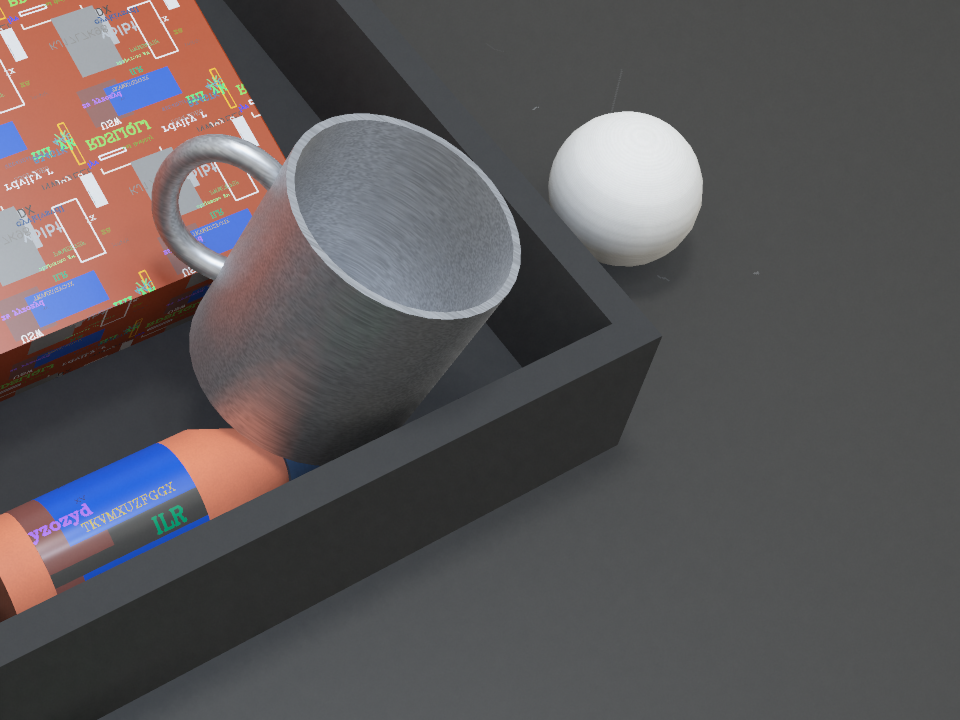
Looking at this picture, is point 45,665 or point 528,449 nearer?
point 45,665

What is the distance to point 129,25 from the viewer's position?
0.715 m

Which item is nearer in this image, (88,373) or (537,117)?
(88,373)

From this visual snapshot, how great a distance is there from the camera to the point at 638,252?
770 millimetres

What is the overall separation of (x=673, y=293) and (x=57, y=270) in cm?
27.4

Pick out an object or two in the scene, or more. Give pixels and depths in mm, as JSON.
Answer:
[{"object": "ball", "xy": [626, 187], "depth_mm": 753}, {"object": "mug", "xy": [308, 319], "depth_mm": 612}]

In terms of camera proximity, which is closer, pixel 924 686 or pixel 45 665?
pixel 45 665

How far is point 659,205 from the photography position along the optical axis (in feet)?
2.484

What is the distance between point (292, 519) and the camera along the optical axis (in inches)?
24.15

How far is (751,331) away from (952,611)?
0.150m

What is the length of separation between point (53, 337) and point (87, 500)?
6.8 cm

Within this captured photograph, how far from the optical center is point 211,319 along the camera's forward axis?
0.655 meters

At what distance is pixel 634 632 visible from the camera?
0.696 metres

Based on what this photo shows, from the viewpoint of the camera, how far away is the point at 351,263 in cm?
70.8

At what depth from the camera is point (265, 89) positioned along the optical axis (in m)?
0.828

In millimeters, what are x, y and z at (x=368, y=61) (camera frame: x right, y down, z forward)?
(-47, -125, 764)

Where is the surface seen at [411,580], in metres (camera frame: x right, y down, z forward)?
(-0.026, 0.084, 0.693)

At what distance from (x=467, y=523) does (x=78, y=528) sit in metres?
0.158
